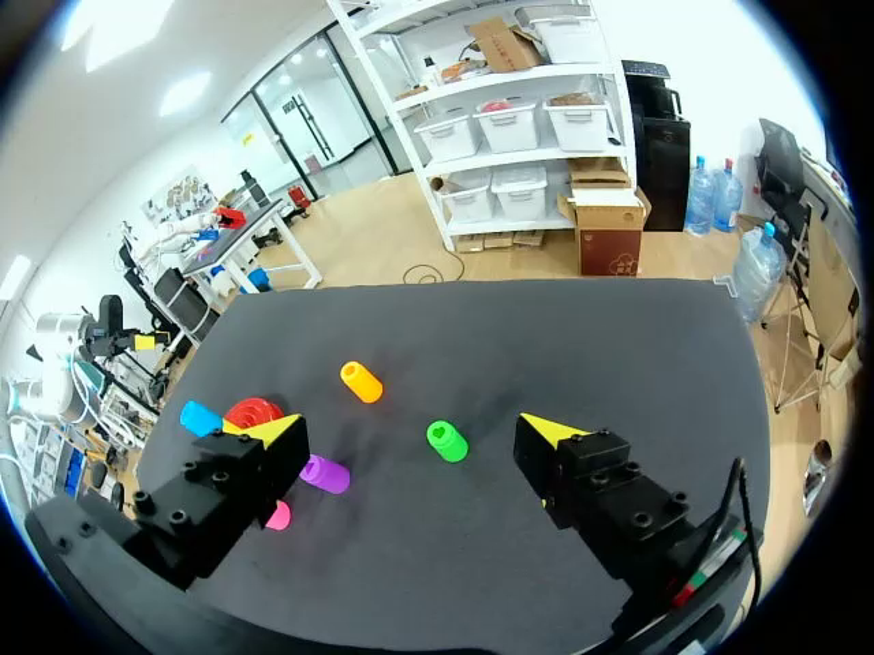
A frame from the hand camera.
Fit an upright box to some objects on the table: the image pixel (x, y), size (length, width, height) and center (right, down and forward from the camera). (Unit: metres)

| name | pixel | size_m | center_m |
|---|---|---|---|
| green plastic cup | [443, 435] | [0.025, 0.023, 0.054] | [0.014, 0.108, 0.251] |
| orange plastic cup | [362, 382] | [0.032, 0.026, 0.050] | [-0.087, 0.067, 0.334] |

